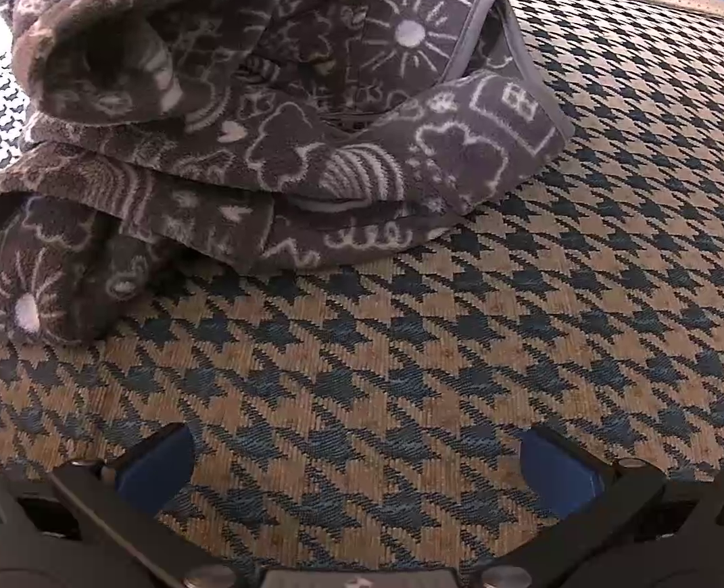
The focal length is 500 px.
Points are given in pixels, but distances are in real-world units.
distance from point (617, 130) to point (497, 292) is roughly 6 inches
Comparing point (497, 292) and point (617, 130), the smaller distance from the camera belongs to point (497, 292).
From the lens, point (155, 264) is about 7 inches away.
Depth-wise, of point (608, 100) and point (7, 316), the nearer is point (7, 316).
The distance between the camera and point (643, 20) comes out to 13 inches.
Relative to the camera, point (635, 135) sits at a depth of 10 inches.
Measured in 3D, the distance from point (155, 264) to point (7, 316) is 3 inches.
